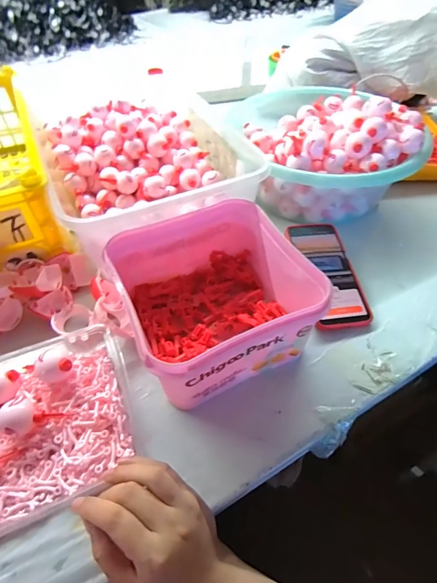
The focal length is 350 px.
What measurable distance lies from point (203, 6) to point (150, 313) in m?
1.639

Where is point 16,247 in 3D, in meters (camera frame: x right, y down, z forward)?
(-0.267, -0.058, 0.458)

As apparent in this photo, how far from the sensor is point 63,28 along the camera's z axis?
1161mm

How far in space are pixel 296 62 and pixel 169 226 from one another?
592 millimetres

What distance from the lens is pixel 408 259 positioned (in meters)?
0.516

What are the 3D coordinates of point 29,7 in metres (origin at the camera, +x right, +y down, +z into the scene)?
(-0.583, -0.876, 1.091)

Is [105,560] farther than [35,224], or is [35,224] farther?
[35,224]

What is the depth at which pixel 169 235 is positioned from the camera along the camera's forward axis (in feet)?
1.384

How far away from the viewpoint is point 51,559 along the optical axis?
0.947 feet

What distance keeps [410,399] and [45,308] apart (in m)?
0.778

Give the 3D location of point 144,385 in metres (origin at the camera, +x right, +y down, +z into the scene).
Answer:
(-0.084, 0.108, 0.392)

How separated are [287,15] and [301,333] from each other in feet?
5.378

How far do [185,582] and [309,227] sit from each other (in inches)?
17.09

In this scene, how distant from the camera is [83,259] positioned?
48.1 cm

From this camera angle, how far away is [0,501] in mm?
307

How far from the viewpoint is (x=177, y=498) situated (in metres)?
0.262

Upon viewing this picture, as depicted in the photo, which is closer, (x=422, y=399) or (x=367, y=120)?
(x=367, y=120)

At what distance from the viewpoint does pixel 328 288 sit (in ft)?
1.109

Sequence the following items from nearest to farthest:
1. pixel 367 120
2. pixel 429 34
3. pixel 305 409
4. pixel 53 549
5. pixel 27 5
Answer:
pixel 53 549, pixel 305 409, pixel 367 120, pixel 429 34, pixel 27 5

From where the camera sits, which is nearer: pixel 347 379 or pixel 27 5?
pixel 347 379

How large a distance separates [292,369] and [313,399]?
0.134 feet

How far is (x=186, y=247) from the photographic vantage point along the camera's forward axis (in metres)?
0.447

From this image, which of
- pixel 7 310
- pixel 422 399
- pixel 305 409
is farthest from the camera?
pixel 422 399
